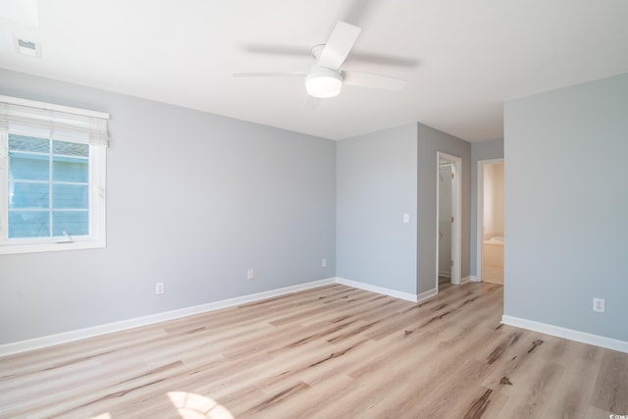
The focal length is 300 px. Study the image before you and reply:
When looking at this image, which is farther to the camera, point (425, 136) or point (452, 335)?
point (425, 136)

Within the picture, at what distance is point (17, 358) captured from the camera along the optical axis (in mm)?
2486

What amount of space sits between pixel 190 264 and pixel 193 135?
1.53 m

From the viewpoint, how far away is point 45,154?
110 inches

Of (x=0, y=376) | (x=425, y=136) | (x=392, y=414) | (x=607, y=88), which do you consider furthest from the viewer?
(x=425, y=136)

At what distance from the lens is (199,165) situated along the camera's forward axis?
362 cm

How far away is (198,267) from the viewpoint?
3607 mm

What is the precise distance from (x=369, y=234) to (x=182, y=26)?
3.57 metres

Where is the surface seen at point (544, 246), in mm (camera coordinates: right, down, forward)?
(2344, 380, 3037)

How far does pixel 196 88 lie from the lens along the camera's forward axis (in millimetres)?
2982

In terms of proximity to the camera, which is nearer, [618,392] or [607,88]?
[618,392]

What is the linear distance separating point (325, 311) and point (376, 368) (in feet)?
4.46

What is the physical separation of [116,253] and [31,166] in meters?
1.07

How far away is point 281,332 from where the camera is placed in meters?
3.07

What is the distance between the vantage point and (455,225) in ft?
16.5

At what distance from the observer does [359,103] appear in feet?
11.0

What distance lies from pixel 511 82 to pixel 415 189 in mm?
1623

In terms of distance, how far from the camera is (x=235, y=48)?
2252 millimetres

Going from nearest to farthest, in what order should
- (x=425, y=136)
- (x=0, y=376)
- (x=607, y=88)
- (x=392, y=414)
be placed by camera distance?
1. (x=392, y=414)
2. (x=0, y=376)
3. (x=607, y=88)
4. (x=425, y=136)

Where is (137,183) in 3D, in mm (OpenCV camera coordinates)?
(-1883, -273, 3188)

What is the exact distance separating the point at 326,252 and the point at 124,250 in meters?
2.93

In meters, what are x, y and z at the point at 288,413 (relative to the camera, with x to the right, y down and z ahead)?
(-0.15, 1.26, 1.84)

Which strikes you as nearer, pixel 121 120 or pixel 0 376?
pixel 0 376
